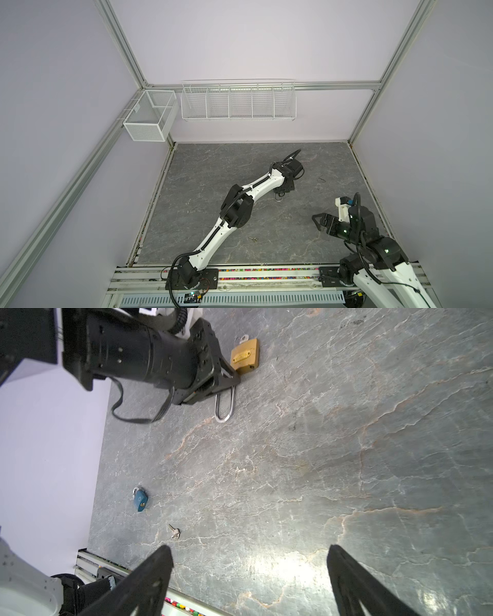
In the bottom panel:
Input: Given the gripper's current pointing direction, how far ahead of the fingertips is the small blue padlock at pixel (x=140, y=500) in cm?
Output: 26.4 centimetres
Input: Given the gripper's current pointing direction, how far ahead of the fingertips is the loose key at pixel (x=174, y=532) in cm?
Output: 18.5 centimetres
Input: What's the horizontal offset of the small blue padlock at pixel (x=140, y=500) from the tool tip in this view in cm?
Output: left: 25.5 centimetres
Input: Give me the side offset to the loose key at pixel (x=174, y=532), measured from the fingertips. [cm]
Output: left: 14.6 centimetres
